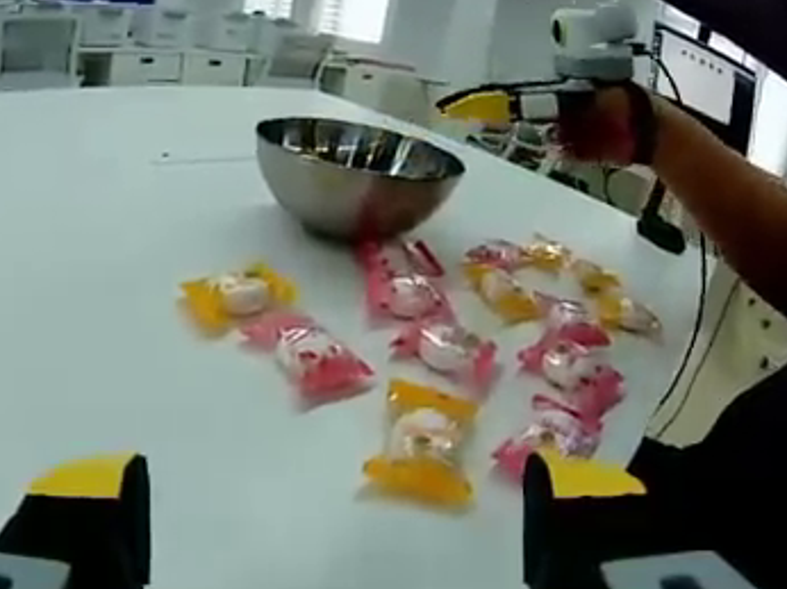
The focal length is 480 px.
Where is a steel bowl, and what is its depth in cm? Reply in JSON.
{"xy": [351, 178], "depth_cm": 36.3}
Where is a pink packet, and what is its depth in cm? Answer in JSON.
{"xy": [319, 364], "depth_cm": 25.7}
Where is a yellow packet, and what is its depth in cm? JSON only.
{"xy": [431, 421], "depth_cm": 22.3}
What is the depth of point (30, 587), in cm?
4.4
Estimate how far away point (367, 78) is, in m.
3.241
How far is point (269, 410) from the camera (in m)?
0.239
